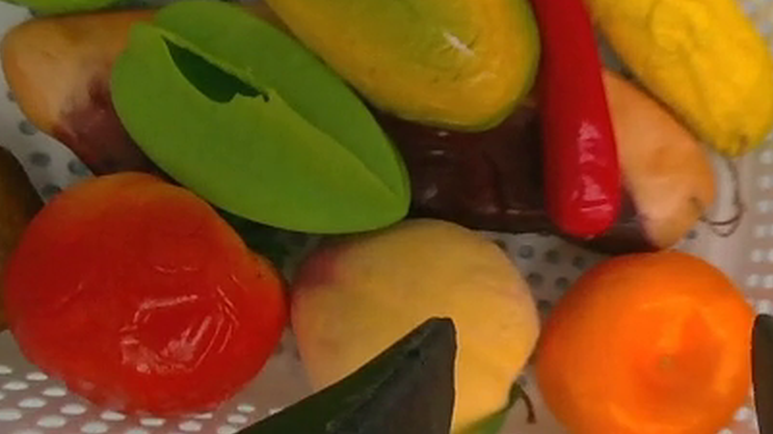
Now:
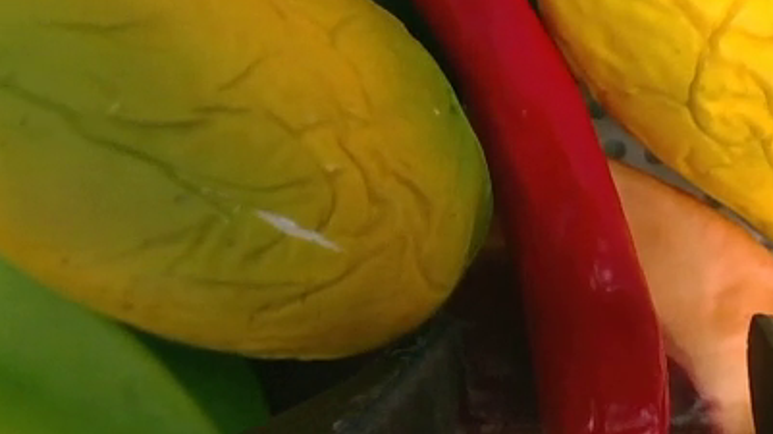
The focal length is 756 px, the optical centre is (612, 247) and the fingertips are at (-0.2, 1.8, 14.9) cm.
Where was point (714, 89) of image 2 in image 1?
[659, 20]
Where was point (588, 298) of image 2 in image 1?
[580, 120]
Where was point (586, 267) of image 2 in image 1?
[581, 103]
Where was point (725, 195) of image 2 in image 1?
[664, 92]
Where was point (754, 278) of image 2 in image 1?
[675, 144]
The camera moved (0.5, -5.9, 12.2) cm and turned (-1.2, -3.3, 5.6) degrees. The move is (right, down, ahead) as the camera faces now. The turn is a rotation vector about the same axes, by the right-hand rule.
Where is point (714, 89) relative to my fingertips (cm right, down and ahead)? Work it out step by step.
In image 1: (659, 20)
Lens distortion: small
With the camera's turn undone = (659, 20) rotated by (1.2, 3.3, -5.6) degrees = (680, -4)
Shift in y = -4 − 89 = -93 px
Pixels from centre = -4 − 247 = -251 px
Depth = (focal length × move down − pixels from centre × move ahead) / shift = (756 × (-5.9) − (-251) × 12.2) / (-93) = (-4460.4 − (-3062.2)) / (-93) = -1398.2 / (-93) = 15.0 cm
Right of the camera = (x − centre x) × depth / focal length = (714 − 612) × 15.0 / 756 = 2.0 cm
Down from the camera = (y − centre y) × depth / focal length = (89 − 247) × 15.0 / 756 = -3.1 cm
Offset = (right, down, depth) − fingertips = (2.0, -3.1, 15.0) − (-0.2, 1.8, 14.9) = (2.2, -4.9, 0.1) cm
Between the fingers? no
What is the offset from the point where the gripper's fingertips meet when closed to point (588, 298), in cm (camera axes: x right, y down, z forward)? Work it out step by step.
In image 1: (580, 120)
Lens distortion: small
With the camera's turn undone = (580, 120) rotated by (1.2, 3.3, -5.6) degrees = (610, 105)
Shift in y = 105 − 298 = -193 px
Pixels from centre = 105 − 247 = -142 px
Depth = (focal length × move down − pixels from centre × move ahead) / shift = (756 × (-5.9) − (-142) × 12.2) / (-193) = (-4460.4 − (-1732.4)) / (-193) = -2728 / (-193) = 14.1 cm
Right of the camera = (x − centre x) × depth / focal length = (588 − 612) × 14.1 / 756 = -0.4 cm
Down from the camera = (y − centre y) × depth / focal length = (298 − 247) × 14.1 / 756 = 1.0 cm
Offset = (right, down, depth) − fingertips = (-0.4, 1.0, 14.1) − (-0.2, 1.8, 14.9) = (-0.2, -0.8, -0.8) cm
Between the fingers? maybe
